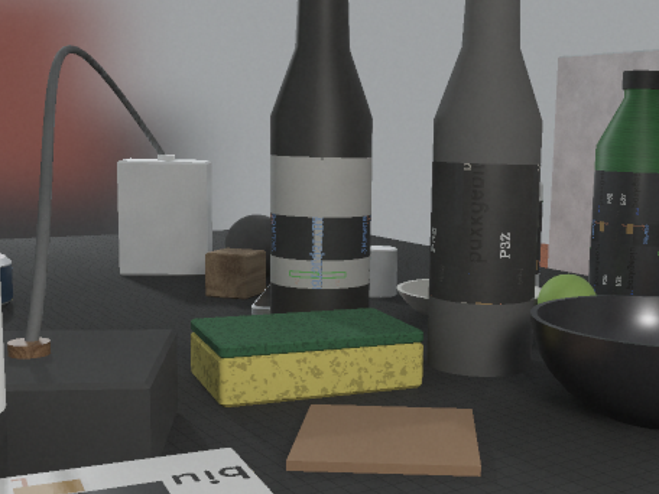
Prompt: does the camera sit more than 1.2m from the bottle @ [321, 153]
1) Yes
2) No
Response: 2) No

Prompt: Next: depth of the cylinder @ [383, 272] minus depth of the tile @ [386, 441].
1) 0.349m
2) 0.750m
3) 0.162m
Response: 1) 0.349m

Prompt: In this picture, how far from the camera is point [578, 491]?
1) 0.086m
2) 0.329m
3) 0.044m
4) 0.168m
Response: 2) 0.329m

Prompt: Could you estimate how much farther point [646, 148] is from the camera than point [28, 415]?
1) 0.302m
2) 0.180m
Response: 1) 0.302m

